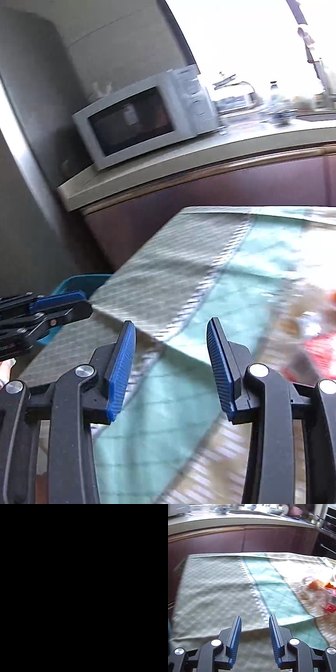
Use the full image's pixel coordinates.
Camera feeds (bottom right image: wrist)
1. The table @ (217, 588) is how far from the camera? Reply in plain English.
The table @ (217, 588) has a depth from the camera of 24.9cm.
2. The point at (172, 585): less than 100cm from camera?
Yes
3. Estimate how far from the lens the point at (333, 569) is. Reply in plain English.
From the lens, the point at (333, 569) is about 45.0cm away.
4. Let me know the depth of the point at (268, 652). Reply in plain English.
The point at (268, 652) is at a depth of 16.3cm.
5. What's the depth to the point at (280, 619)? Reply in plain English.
The point at (280, 619) appears at a camera distance of 21.4cm.
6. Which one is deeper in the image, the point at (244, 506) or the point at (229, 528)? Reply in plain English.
Depth comparison of the point at (229, 528) and the point at (244, 506): the farther is the point at (244, 506).
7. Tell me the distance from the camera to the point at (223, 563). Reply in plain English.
The point at (223, 563) appears at a camera distance of 33.4cm.
